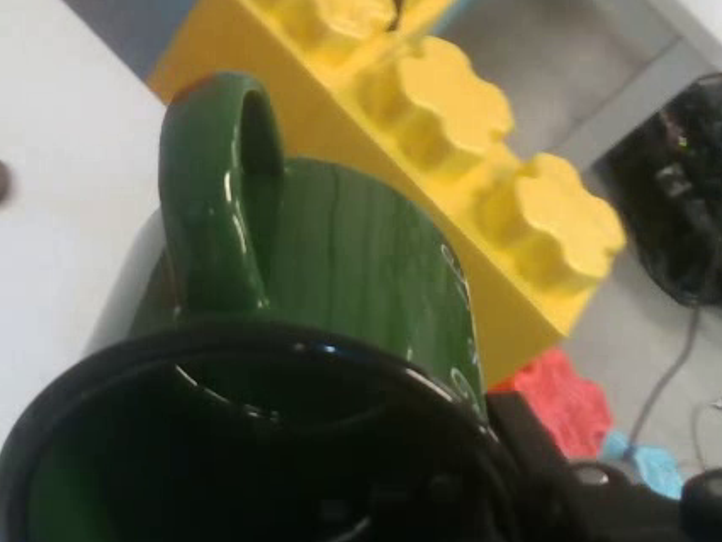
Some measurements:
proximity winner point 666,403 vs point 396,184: Point 396,184
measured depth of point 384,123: 95 centimetres
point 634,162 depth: 216 centimetres
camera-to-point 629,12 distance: 130 centimetres
